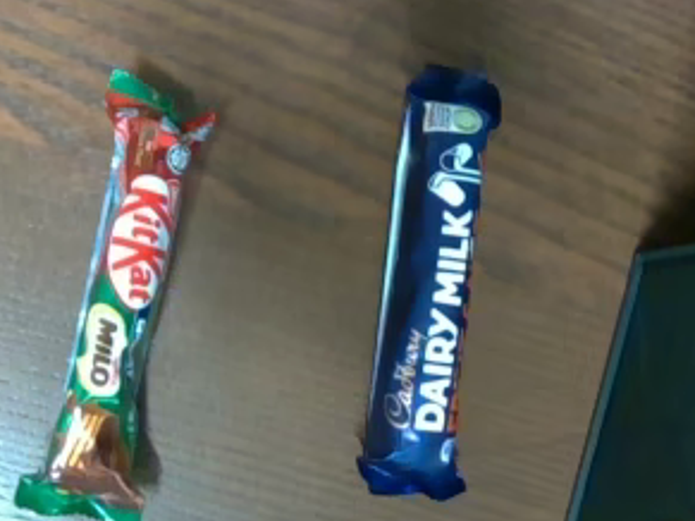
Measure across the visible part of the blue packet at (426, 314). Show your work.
True size: about 14.2 cm
Edges: (409, 494), (450, 70)
Apparent size = sqrt((450 - 409)^2 + (494 - 70)^2) = 426 px
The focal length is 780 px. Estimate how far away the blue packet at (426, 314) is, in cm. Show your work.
Depth = focal length * true size / apparent size = 780 * 14.2 / 426 = 26.0 cm
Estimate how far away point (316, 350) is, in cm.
27.3
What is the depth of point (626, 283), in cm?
29.0
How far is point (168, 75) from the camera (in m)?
0.27
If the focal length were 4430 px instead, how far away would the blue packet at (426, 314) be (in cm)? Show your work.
Depth = focal length * true size / apparent size = 4430 * 14.2 / 426 = 147.7 cm
